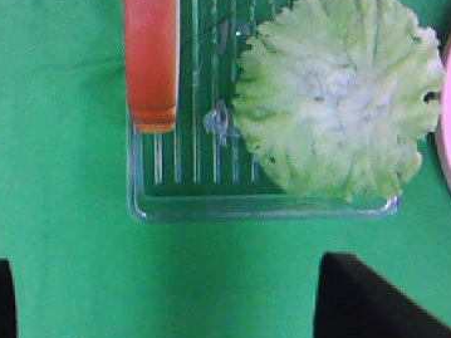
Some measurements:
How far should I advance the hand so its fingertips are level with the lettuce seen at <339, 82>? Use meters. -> 0.216 m ahead.
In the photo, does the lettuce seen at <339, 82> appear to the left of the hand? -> no
